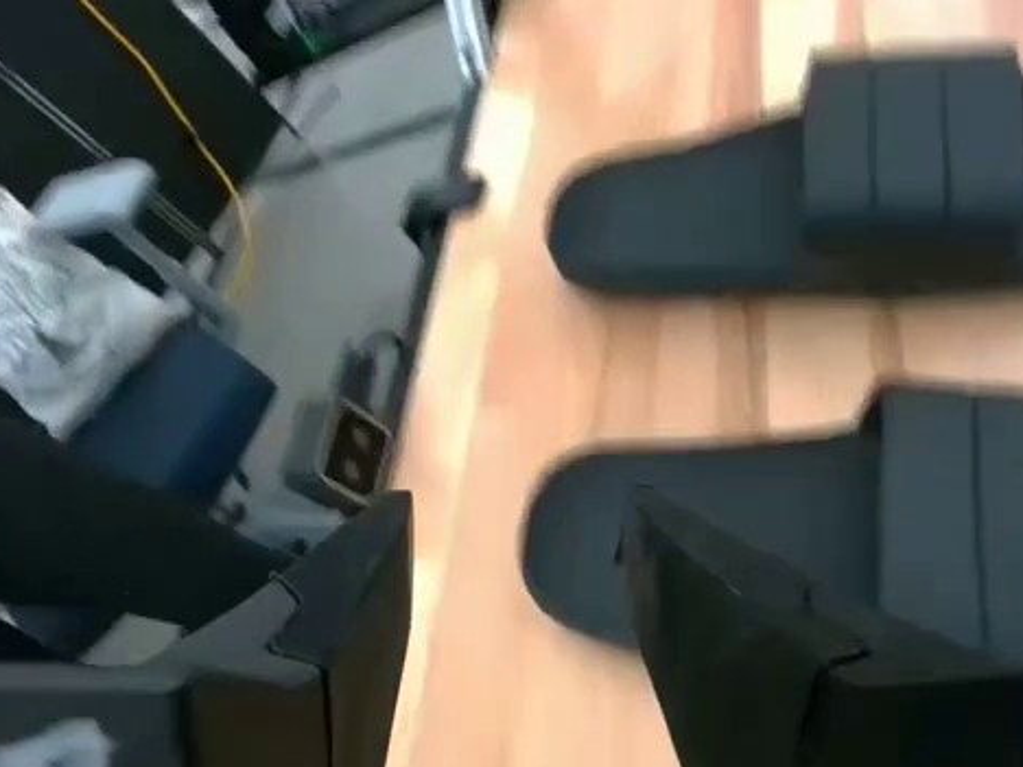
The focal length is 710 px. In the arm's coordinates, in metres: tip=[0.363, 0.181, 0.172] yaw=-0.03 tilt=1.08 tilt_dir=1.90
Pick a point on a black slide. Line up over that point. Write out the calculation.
Black slide: at (947, 178)
Going straight down, the gripper lands at: (774, 716)
Offset right in the picture ≈ 0.104 m
Offset up in the picture ≈ 0.147 m
Picture right, in the arm's axes = (cos(yaw), sin(yaw)) = (cos(-0.03), sin(-0.03)) = (1.000, -0.030)
Picture up, in the arm's axes = (-sin(yaw), cos(yaw)) = (0.030, 1.000)
Move = offset right × picture right + offset up × picture up = 0.104 × (1.000, -0.030) + 0.147 × (0.030, 1.000) = (0.108, 0.144) m
Target = tip + move = (0.363, 0.181) + (0.108, 0.144) = (0.471, 0.325) m
Length of the move = √(0.108² + 0.144²) = 0.180 m
Already lined up (within 0.02 m)? 0.180 ≥ 0.02, so no
